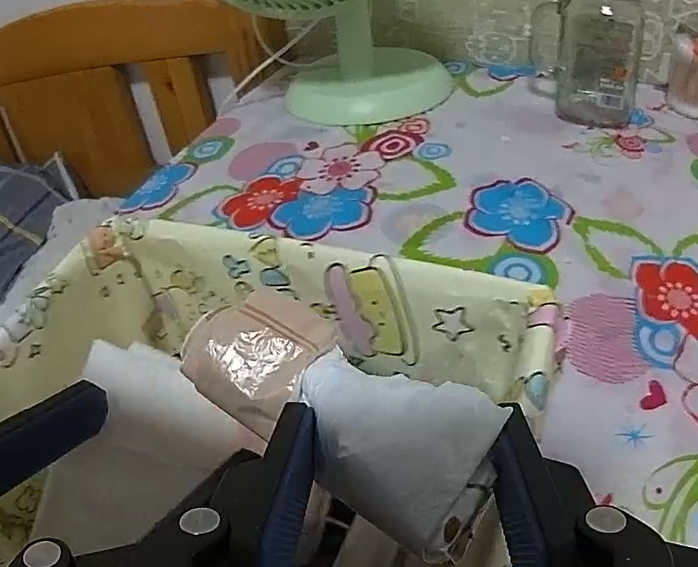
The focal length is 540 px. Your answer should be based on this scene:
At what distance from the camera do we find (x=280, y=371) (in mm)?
135

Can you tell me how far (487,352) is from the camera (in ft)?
0.59

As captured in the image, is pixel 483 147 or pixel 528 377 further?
pixel 483 147

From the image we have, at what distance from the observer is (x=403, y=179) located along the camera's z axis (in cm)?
40.1

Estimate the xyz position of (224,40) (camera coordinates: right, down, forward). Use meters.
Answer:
(-0.166, -0.311, 0.630)

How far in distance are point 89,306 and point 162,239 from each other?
1.83 inches

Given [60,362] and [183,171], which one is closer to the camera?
[60,362]

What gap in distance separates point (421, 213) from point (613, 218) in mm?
135

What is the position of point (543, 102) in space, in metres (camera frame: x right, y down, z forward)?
(0.187, -0.178, 0.478)

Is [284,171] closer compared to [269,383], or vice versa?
[269,383]

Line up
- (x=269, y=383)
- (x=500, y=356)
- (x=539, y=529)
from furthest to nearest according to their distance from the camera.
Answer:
(x=500, y=356) > (x=269, y=383) > (x=539, y=529)

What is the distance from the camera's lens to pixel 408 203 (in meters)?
0.38

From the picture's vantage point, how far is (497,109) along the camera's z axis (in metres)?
0.48

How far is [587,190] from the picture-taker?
0.36 meters

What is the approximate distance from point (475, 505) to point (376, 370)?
11.2cm

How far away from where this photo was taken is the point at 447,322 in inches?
7.10

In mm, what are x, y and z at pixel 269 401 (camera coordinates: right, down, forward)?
(-20, 29, 132)

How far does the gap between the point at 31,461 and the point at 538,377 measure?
148mm

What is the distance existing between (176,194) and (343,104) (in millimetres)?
173

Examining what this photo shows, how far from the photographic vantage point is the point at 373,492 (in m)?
0.10

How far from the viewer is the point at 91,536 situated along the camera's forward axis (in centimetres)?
14.4

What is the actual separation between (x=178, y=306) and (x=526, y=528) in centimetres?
19.9

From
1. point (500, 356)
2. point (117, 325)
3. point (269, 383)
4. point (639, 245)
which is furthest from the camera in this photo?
point (639, 245)
